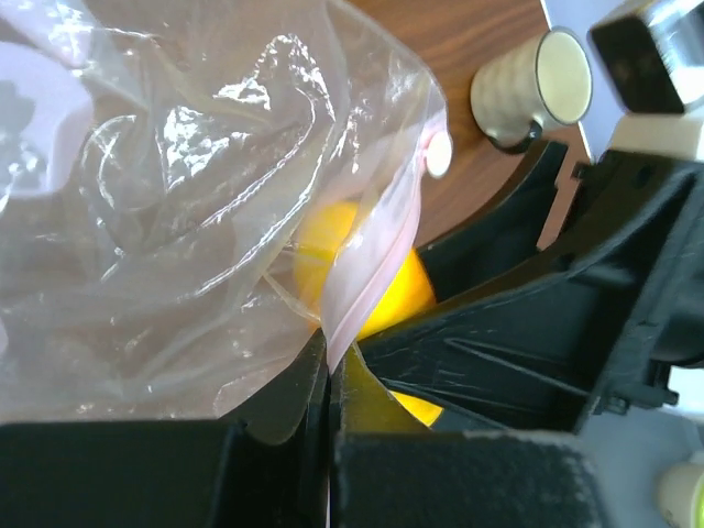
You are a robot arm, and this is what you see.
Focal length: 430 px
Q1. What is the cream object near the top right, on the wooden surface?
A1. A mug

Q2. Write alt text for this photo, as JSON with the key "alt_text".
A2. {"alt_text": "A wrist camera view of a black gripper at the pink edge of a clear plastic bag, with a yellow-orange object, another black robot gripper and a mug nearby."}

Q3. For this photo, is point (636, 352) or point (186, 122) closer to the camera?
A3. Point (636, 352)

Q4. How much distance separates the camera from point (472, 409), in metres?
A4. 0.155 m

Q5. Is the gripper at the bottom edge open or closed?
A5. Closed

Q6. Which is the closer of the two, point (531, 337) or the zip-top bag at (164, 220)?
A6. Point (531, 337)

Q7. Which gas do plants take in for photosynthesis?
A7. Carbon dioxide

